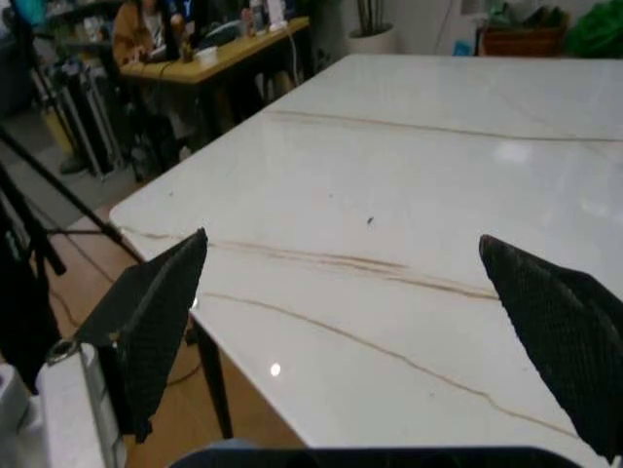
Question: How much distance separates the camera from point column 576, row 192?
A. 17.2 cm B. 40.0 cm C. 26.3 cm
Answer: B. 40.0 cm

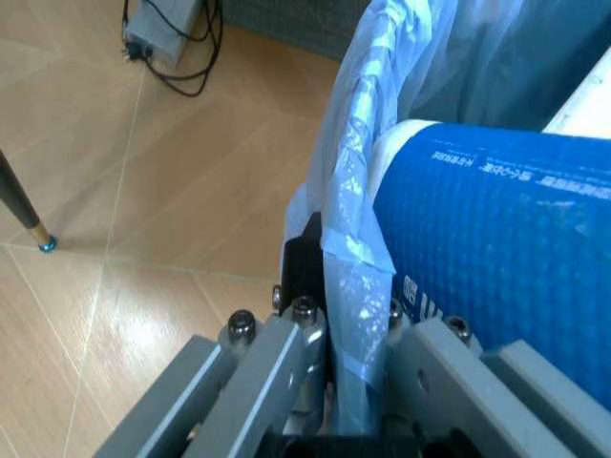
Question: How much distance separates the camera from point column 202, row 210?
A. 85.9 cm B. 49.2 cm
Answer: A. 85.9 cm

